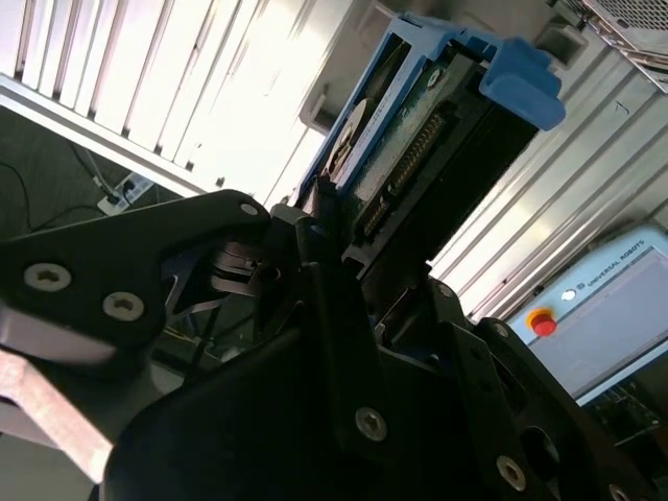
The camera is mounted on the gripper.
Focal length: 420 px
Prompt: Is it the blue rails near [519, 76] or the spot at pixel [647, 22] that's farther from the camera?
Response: Probably the spot at pixel [647, 22].

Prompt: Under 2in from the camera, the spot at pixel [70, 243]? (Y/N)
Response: N

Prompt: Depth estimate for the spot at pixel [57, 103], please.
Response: It's 46.2cm away.

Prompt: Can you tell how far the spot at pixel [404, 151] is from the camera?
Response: Close to 11.6cm.

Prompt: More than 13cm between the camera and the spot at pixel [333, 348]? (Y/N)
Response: N

